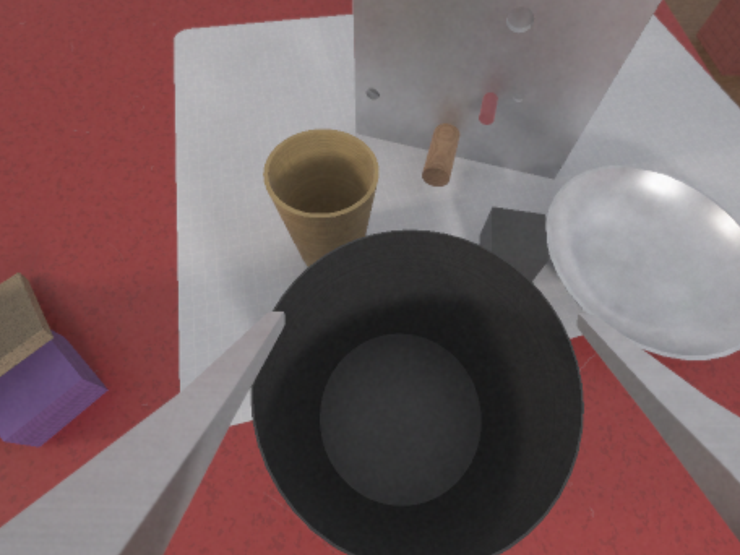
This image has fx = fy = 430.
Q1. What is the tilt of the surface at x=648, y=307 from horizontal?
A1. Approx. 0 degrees.

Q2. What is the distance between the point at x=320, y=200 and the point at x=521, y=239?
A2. Approx. 6.4 inches.

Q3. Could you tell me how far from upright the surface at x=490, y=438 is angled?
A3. Approx. 14 degrees.

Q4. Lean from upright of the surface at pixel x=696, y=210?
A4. Approx. 40 degrees.

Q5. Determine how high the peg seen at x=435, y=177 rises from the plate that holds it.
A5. Approx. 2.2 inches.

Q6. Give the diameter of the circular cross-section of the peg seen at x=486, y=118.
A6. Approx. 0.5 inches.

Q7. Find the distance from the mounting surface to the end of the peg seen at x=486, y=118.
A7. Approx. 1.0 inches.

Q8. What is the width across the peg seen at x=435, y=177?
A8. Approx. 1.0 inches.

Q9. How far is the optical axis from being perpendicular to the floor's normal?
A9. Approx. 64 degrees.

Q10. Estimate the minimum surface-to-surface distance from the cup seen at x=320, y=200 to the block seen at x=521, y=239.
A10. Approx. 3.7 inches.

